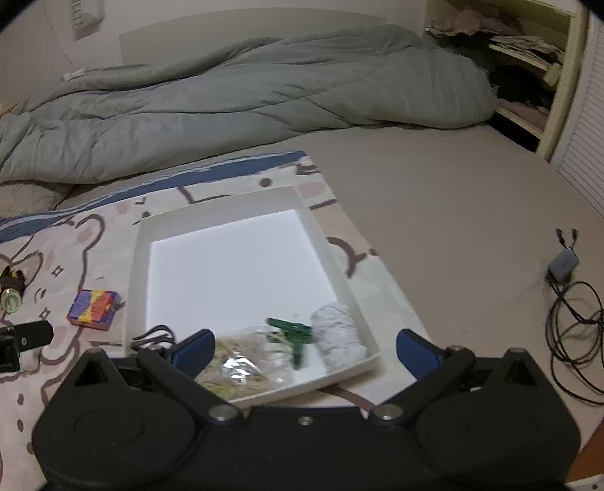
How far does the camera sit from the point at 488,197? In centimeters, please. 55.7 centimeters
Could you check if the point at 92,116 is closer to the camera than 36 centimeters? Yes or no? No
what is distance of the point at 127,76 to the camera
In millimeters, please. 643 millimeters
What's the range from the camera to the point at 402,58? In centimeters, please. 80.5 centimeters
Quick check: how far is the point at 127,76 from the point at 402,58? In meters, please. 0.985 meters
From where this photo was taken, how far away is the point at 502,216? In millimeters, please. 513 millimeters
